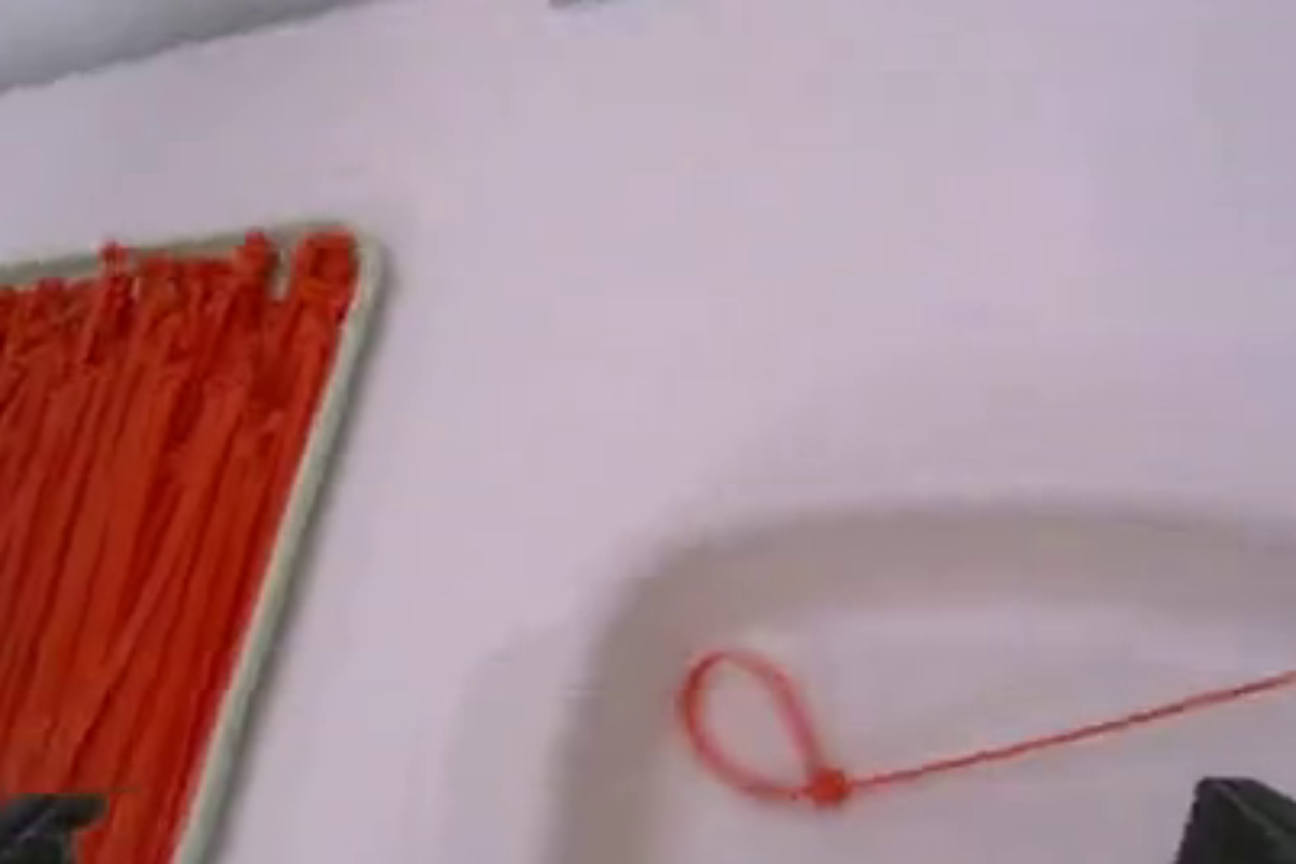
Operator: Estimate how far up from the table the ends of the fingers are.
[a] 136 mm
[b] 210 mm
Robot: [b]
